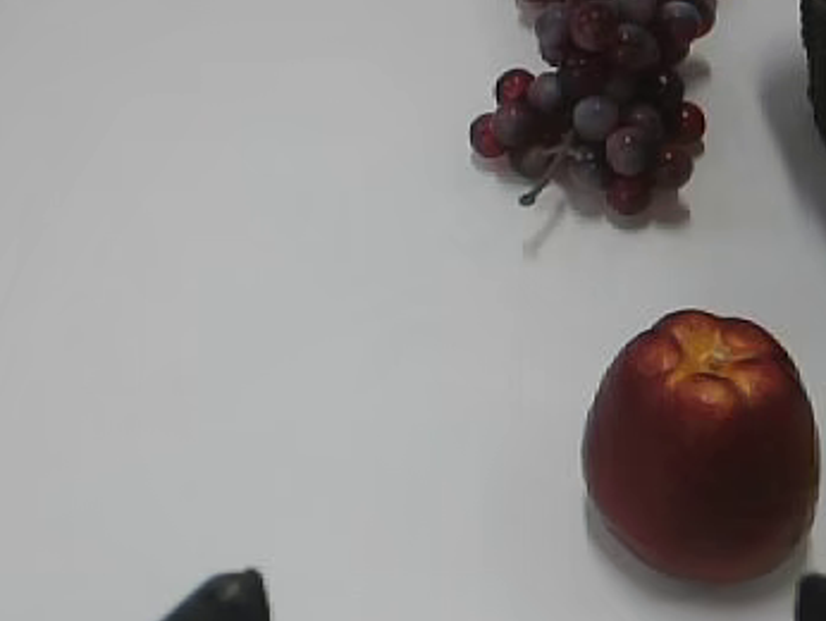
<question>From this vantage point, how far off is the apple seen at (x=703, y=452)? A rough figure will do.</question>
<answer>Around 32 centimetres.</answer>
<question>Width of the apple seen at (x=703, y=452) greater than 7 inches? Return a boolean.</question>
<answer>False</answer>
